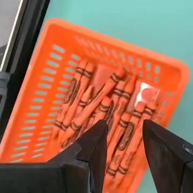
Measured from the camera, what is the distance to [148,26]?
0.534 feet

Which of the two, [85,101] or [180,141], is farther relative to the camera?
[85,101]

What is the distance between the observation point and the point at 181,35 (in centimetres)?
15.1

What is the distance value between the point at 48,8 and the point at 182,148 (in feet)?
0.667

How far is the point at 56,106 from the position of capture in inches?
6.83

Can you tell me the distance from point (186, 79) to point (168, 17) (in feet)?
0.293

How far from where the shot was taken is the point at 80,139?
0.078 meters

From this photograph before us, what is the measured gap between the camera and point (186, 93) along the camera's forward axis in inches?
5.78

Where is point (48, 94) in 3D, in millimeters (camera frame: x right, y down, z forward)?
(-43, -2, 161)

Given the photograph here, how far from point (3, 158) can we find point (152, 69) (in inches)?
5.47

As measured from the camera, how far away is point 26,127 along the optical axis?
15.4 centimetres

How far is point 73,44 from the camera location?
0.150m

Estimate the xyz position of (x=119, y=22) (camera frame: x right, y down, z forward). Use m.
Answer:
(0.024, -0.075, 0.173)

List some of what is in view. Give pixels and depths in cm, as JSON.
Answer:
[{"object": "orange tray", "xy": [43, 107], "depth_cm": 16.1}]

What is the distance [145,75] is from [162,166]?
0.081 meters

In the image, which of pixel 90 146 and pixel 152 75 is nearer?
pixel 90 146

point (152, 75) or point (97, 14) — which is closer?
point (152, 75)

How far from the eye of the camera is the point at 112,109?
0.156 m
